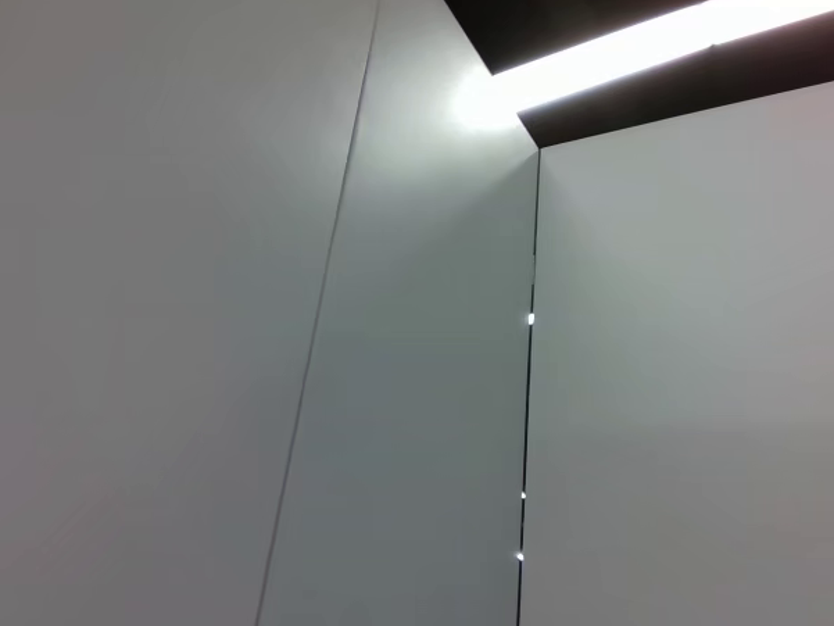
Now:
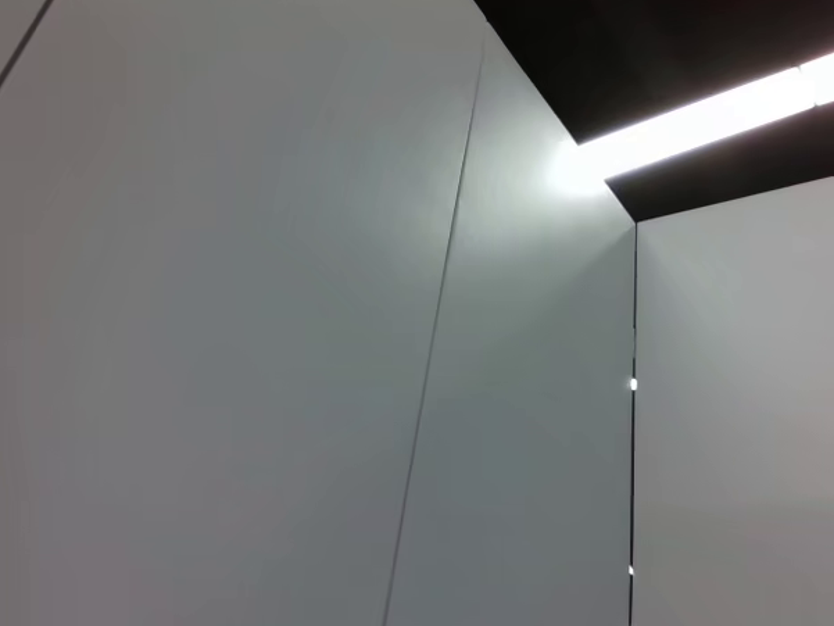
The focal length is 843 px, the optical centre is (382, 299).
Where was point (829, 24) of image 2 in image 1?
out of view
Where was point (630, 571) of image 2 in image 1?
[522, 495]
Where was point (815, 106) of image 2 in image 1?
[712, 45]
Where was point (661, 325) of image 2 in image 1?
[560, 253]
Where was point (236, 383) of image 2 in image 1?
[108, 302]
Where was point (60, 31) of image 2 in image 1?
out of view
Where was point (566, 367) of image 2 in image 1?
[467, 293]
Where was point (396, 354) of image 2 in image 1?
[289, 276]
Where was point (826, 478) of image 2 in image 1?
[712, 400]
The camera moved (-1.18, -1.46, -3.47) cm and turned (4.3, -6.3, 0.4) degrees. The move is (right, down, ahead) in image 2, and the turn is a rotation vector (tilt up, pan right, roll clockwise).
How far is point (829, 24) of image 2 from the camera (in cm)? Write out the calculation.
Same point in image 1: out of view, so can't triangulate
Estimated depth ≈ 254.7 cm
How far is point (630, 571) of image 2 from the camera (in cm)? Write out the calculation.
Same point in image 1: (522, 495)
Lens distortion: small
Corrected for the turn = (522, 495) rotated by (-4.3, 6.3, -0.4) degrees = (625, 568)
Disparity in x = 625 - 630 = -5 px, too small to triangulate
Estimated depth ≈ 102.0 cm
